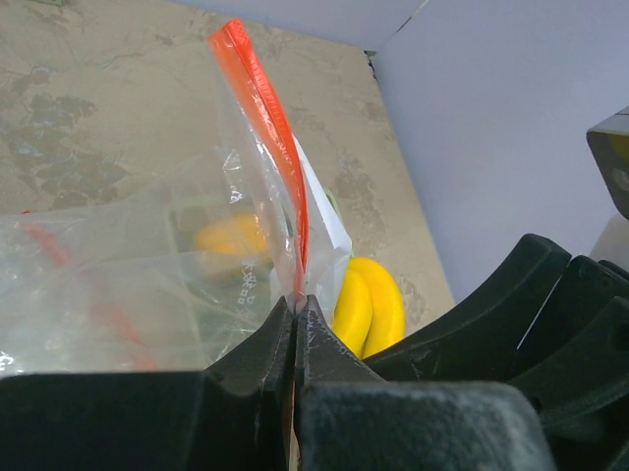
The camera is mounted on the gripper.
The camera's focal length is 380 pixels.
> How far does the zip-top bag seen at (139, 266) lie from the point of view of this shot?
40.9 centimetres.
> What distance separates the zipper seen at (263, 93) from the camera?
13.1 centimetres.
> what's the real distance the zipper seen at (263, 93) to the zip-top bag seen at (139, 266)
33.7 centimetres.
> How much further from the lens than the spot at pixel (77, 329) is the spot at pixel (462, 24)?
29.3 centimetres.
